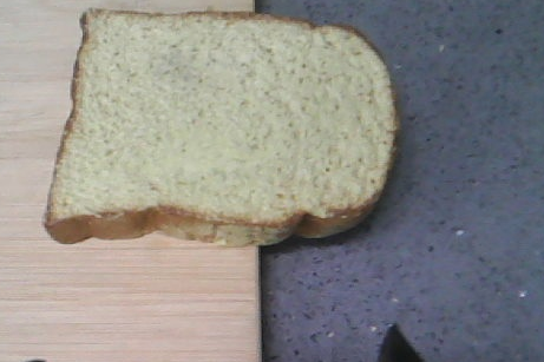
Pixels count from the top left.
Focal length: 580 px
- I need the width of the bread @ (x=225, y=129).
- 13.9 centimeters
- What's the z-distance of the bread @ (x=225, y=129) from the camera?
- 24.4 centimeters
